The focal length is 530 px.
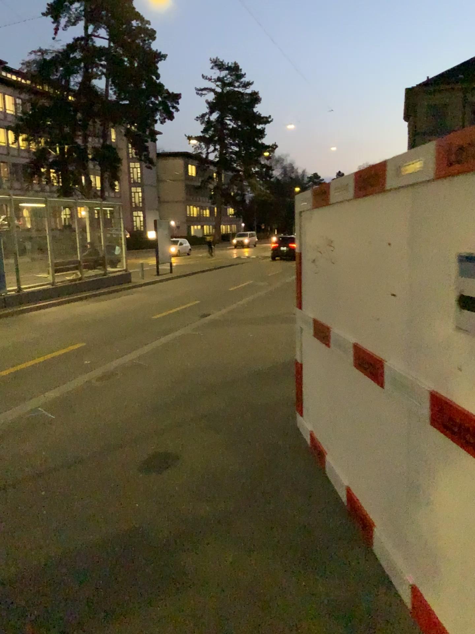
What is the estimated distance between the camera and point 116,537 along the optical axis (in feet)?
10.4

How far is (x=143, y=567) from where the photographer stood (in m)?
2.88

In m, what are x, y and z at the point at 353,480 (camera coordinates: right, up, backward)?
(0.73, -1.06, -3.28)

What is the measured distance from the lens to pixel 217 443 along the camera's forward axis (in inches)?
177

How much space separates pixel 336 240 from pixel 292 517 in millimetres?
1805

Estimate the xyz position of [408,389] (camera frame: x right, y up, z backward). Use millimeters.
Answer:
(792, -363, -2422)

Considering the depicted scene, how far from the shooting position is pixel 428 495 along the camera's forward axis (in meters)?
2.24

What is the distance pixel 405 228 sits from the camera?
2.36 metres

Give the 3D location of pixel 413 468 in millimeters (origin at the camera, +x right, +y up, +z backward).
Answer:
(803, -717, -2387)

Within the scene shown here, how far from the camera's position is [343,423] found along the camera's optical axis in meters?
3.47

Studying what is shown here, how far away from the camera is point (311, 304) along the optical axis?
13.3ft

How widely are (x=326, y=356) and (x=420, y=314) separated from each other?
1.59m

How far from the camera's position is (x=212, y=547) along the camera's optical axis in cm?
303

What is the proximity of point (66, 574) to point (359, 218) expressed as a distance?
2.55m

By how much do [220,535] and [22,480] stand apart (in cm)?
167

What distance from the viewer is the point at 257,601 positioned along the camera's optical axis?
2.57 m

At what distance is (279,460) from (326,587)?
4.95 ft

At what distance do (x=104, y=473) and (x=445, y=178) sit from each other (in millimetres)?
3205
